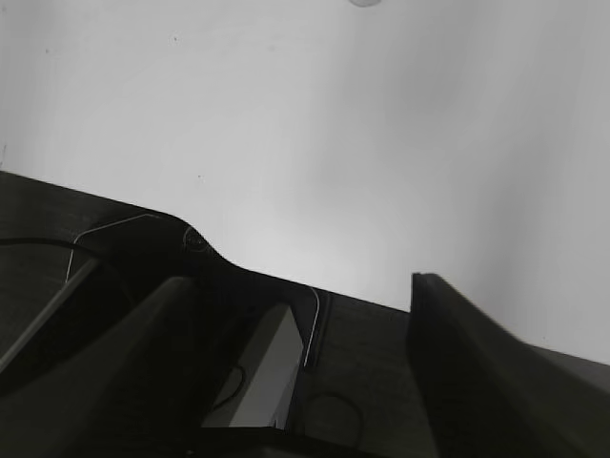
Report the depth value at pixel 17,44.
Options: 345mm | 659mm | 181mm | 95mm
345mm

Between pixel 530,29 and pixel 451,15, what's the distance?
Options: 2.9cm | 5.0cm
5.0cm

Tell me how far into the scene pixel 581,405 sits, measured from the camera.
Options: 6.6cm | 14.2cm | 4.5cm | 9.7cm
6.6cm

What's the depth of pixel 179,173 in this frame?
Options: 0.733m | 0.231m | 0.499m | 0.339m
0.339m

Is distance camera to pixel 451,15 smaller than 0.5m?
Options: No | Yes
Yes

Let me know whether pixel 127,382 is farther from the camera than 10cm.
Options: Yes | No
No

